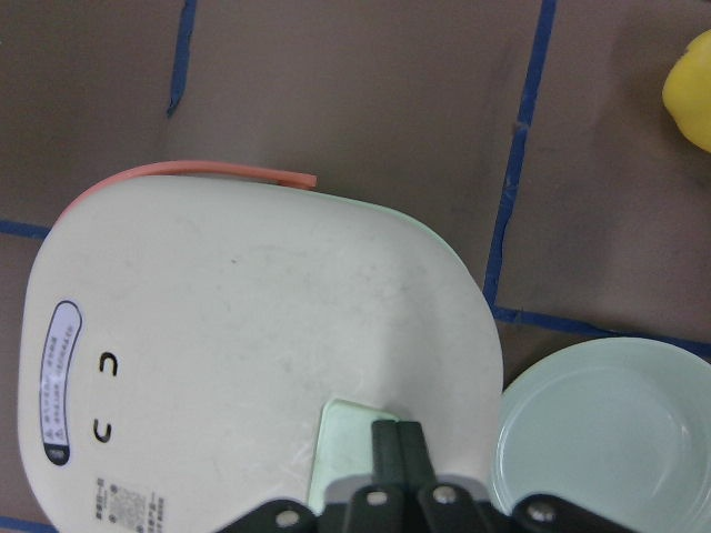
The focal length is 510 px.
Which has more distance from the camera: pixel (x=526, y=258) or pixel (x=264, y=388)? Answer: Pixel (x=526, y=258)
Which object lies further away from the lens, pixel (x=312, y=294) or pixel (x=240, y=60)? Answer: Pixel (x=240, y=60)
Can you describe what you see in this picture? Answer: A white board with rounded corners and a pale round dish sit on a brownish surface marked with strips of tape, with part of a yellow object at the right edge and a dark gripper at the bottom.
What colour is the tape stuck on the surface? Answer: The tape is blue.
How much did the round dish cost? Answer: Can't tell from a photo.
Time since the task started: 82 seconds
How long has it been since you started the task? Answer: It has been 82 seconds since the task started.
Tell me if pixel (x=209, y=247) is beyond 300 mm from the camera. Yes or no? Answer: No
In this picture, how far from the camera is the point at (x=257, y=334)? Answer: About 191 mm
